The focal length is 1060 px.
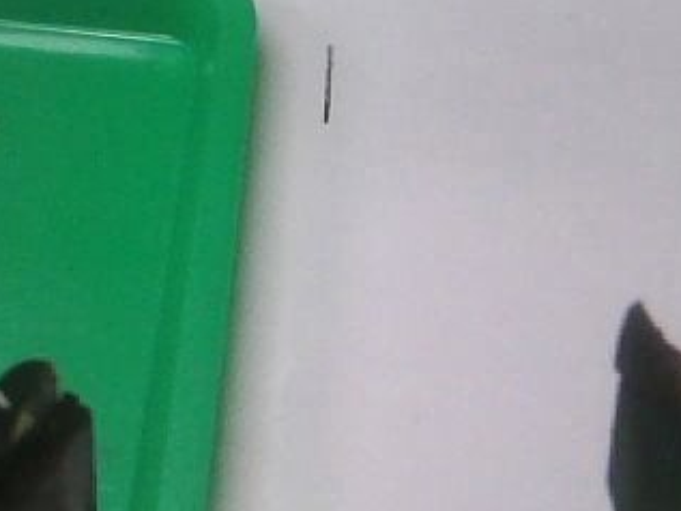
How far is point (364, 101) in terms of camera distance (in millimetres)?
410

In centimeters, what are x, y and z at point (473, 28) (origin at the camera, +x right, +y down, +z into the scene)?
(5.5, -9.4, 43.2)

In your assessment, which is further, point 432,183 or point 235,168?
point 432,183

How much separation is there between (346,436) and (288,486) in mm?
24

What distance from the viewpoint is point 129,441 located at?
33.8cm

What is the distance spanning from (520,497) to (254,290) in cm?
10.9

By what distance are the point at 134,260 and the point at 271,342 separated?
0.056 metres

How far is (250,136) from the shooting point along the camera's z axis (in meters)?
0.396

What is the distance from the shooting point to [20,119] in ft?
1.270

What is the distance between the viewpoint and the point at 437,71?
0.420 m

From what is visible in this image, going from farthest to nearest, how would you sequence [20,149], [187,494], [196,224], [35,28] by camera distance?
1. [35,28]
2. [20,149]
3. [196,224]
4. [187,494]

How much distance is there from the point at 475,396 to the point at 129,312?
119 millimetres

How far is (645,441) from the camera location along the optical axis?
4.16 inches

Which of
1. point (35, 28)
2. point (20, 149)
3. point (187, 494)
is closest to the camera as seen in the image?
point (187, 494)

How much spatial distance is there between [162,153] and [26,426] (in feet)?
0.976

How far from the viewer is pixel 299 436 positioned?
1.137 ft

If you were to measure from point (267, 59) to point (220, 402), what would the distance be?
153 millimetres

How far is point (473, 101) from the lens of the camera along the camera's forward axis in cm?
41.5

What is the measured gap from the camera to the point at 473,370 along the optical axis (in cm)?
36.4

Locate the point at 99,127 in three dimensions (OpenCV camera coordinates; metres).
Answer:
(-0.090, -0.047, 0.390)

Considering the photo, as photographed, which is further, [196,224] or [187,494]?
[196,224]

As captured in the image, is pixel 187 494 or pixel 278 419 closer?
pixel 187 494

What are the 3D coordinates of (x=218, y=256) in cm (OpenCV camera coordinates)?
(-3.9, 0.0, 34.1)
